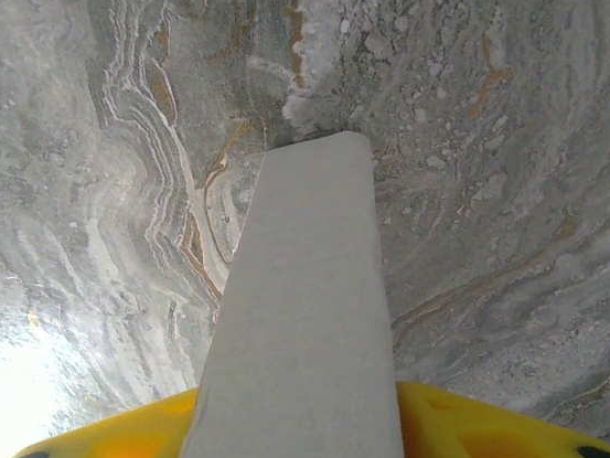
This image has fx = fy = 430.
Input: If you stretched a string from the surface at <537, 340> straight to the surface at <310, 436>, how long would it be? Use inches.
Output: 6.2
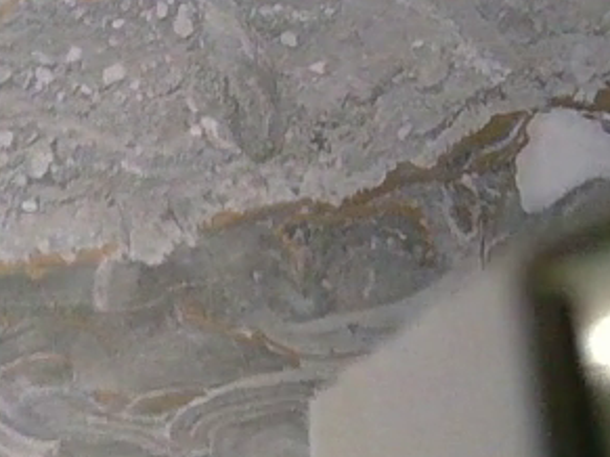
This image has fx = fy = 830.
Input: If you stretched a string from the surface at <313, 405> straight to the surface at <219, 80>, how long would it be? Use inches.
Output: 2.8
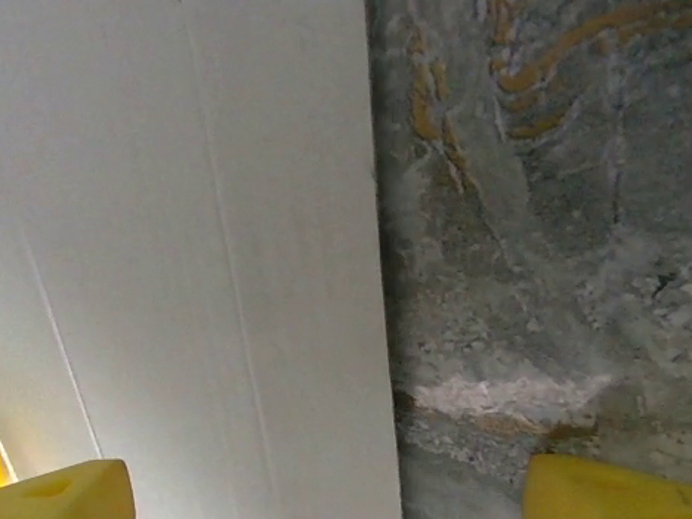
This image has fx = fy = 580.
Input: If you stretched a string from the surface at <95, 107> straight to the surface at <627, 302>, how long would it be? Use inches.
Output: 3.7
